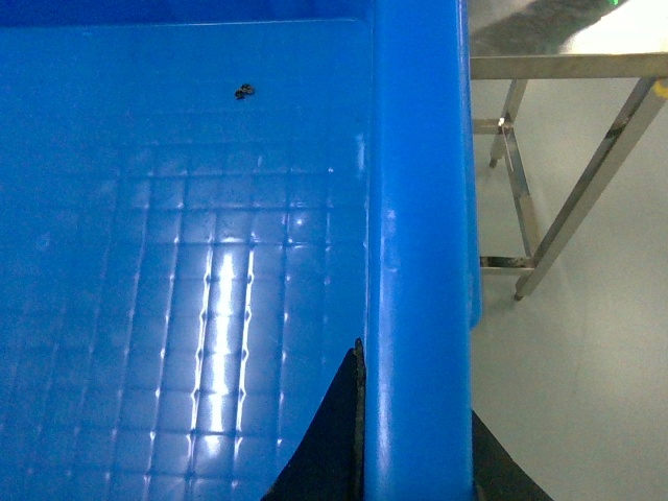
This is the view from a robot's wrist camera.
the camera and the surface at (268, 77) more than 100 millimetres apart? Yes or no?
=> Yes.
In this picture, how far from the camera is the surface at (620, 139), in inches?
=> ~29.0 inches.
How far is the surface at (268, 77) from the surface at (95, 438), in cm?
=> ~22.6 centimetres.
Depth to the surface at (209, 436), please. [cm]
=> ~21.1 centimetres.
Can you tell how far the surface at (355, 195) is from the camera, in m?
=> ~0.241 metres.
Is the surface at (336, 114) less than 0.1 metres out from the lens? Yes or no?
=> No.
